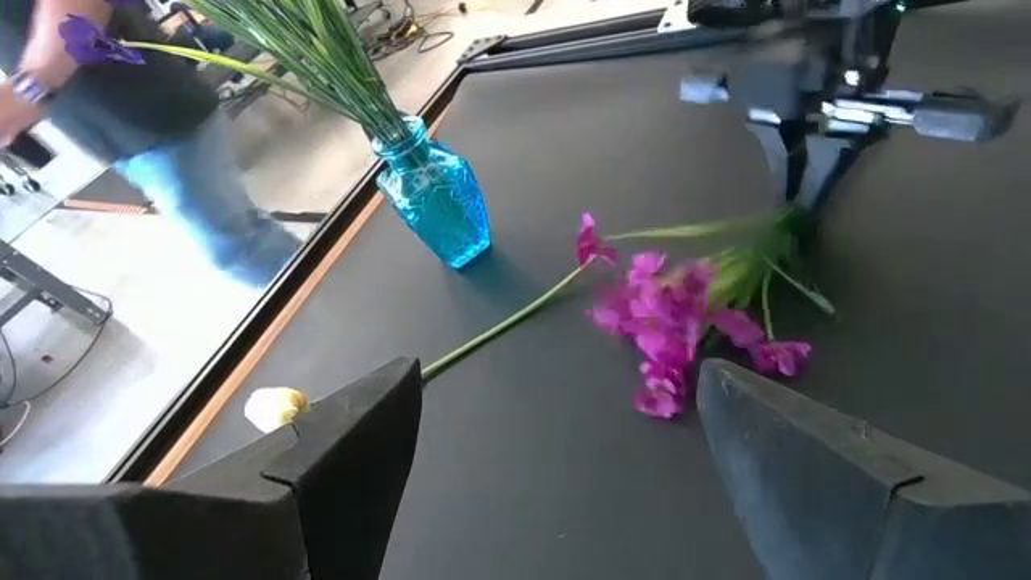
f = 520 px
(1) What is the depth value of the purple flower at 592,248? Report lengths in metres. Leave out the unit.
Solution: 0.44
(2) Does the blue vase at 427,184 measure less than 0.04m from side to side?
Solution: no
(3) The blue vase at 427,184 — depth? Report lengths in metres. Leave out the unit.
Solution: 0.42
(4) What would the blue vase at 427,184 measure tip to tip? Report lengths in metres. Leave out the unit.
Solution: 0.12
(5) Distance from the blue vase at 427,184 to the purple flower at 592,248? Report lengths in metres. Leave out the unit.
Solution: 0.15
